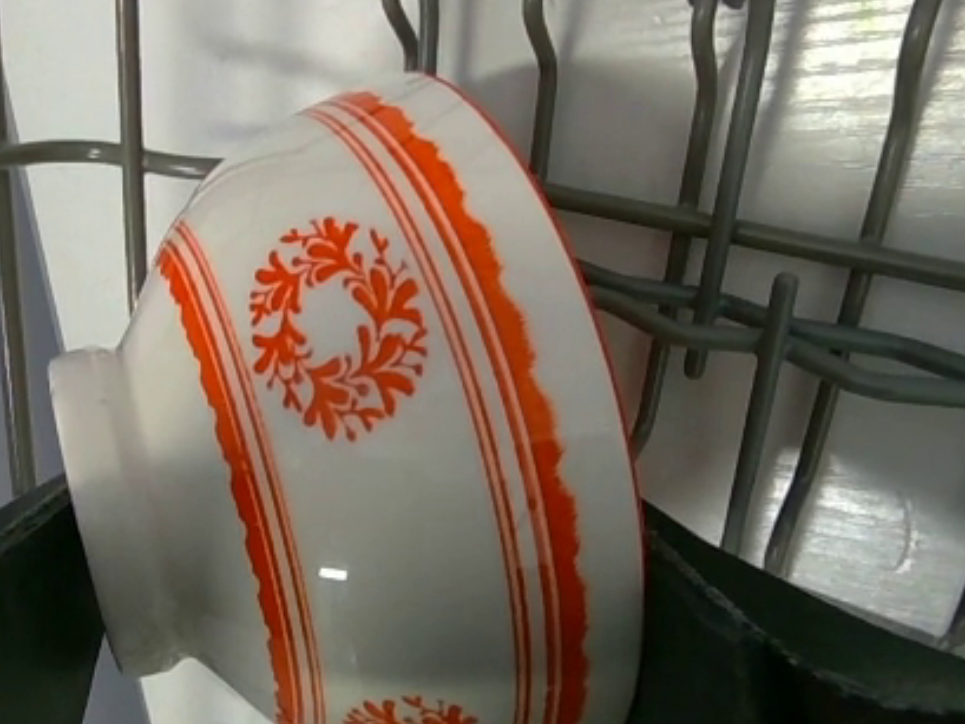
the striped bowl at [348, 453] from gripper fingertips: 5.4 cm
